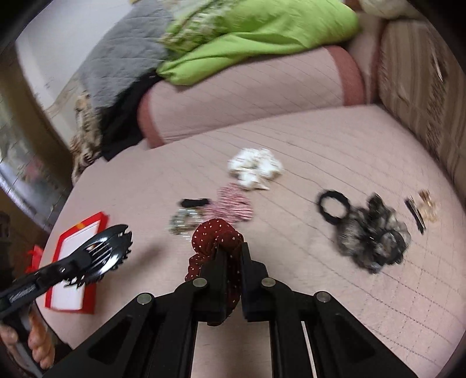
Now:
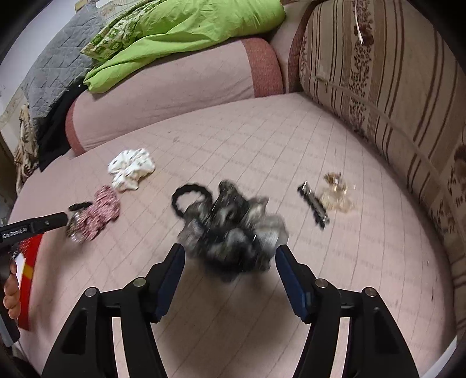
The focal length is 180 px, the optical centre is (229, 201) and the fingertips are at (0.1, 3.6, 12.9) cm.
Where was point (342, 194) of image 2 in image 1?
[432, 208]
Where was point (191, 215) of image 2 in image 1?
[353, 220]
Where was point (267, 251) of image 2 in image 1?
[405, 249]
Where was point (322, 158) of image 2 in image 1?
[415, 176]
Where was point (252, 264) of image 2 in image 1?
[398, 258]
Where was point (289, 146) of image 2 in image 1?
[392, 163]
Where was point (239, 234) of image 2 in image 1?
[392, 236]
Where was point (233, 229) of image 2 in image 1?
[387, 233]
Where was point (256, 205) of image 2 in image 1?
[391, 214]
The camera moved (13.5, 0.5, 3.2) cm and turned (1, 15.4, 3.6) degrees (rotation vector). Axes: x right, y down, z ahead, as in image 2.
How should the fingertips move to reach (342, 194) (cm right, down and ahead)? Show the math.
In image 1: (432, 208)
Lens distortion: too large to triangulate
Depth by eye ≈ 18.5 cm
Right of the camera ≈ 13.6 cm
Down from the camera ≈ -0.8 cm
From the fingertips = (right, down, depth) - fingertips = (13.6, -0.8, 18.5) - (0.1, 3.6, 12.9) = (13.5, -4.4, 5.6) cm
Between the fingers? no
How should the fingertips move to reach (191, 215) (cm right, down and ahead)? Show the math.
In image 1: (353, 220)
Lens distortion: too large to triangulate
Depth by eye ≈ 17.5 cm
Right of the camera = (x - centre x) * depth / focal length = (191 - 229) * 17.5 / 180 = -3.7 cm
Down from the camera = (y - centre y) * depth / focal length = (215 - 201) * 17.5 / 180 = 1.4 cm
From the fingertips = (right, down, depth) - fingertips = (-3.7, 1.4, 17.5) - (0.1, 3.6, 12.9) = (-3.8, -2.2, 4.6) cm
Between the fingers? no
